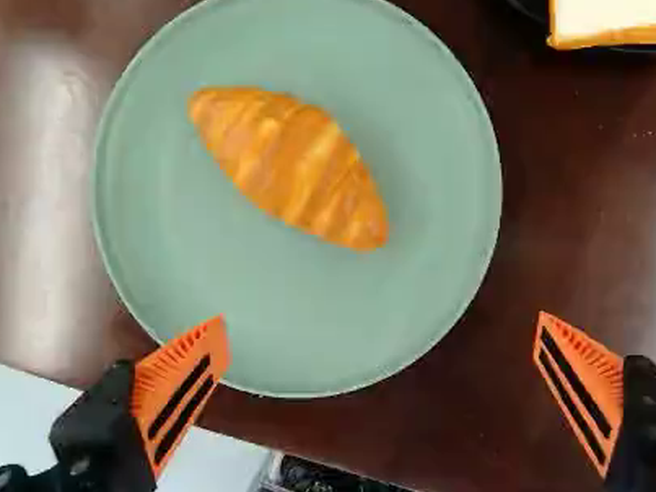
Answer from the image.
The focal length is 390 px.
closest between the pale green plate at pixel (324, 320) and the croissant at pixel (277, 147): The croissant
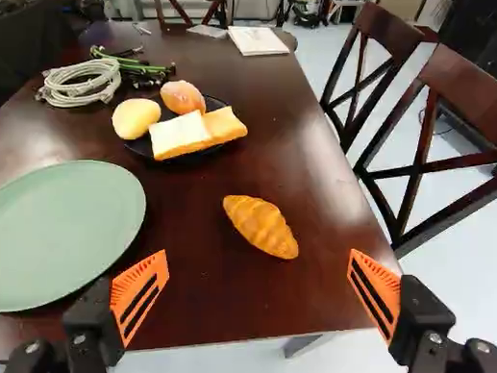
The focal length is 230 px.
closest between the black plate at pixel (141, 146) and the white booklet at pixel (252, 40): The black plate
